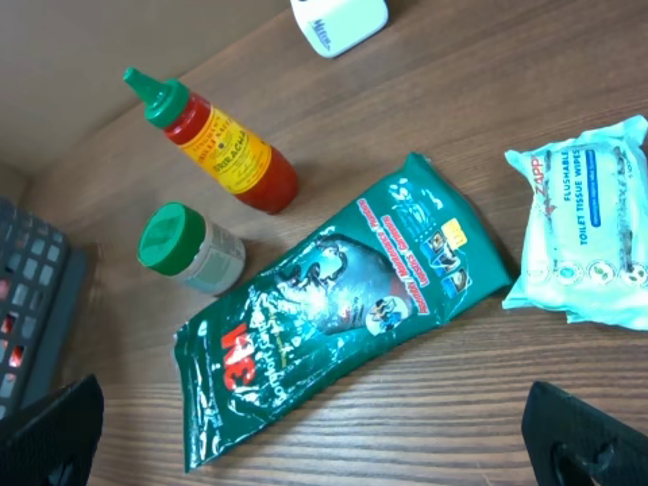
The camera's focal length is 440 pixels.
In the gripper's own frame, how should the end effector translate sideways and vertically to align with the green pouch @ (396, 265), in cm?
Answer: 6.0 right; 7.7 down
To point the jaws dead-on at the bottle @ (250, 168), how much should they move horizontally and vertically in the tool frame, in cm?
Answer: 5.8 left; 3.1 down
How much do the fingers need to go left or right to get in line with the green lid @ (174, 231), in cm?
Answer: 12.2 left
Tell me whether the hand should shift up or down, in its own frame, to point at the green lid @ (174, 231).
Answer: down
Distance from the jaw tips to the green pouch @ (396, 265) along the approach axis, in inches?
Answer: 8.4
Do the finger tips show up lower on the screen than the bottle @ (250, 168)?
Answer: yes
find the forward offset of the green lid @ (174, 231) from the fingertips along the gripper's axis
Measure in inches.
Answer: 11.0
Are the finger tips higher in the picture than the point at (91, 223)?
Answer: no
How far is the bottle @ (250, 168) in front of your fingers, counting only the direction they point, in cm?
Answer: 31.0
